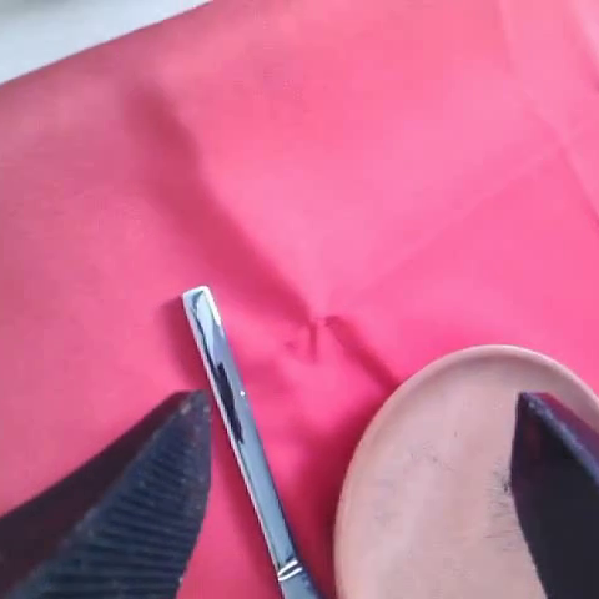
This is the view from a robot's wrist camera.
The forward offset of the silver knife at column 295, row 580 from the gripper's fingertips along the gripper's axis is 7.8 cm.
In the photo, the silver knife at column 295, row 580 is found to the left of the gripper.
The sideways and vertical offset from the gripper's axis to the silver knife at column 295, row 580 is 2.7 cm to the left and 12.0 cm down.
